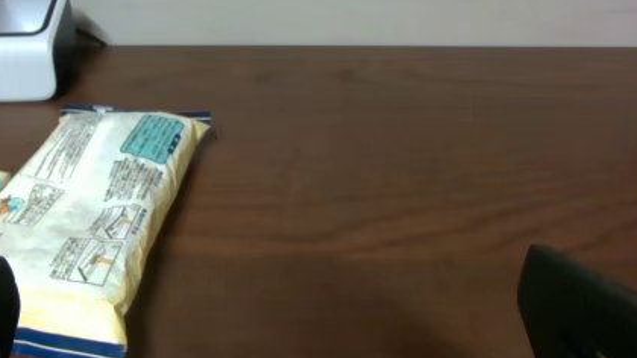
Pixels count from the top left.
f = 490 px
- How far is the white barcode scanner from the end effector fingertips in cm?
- ~44.7 centimetres
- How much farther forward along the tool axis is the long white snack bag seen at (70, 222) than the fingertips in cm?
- ~16.7 centimetres
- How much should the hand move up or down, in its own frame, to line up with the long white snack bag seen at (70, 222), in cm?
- 10.5 centimetres down
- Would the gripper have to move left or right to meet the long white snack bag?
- Left
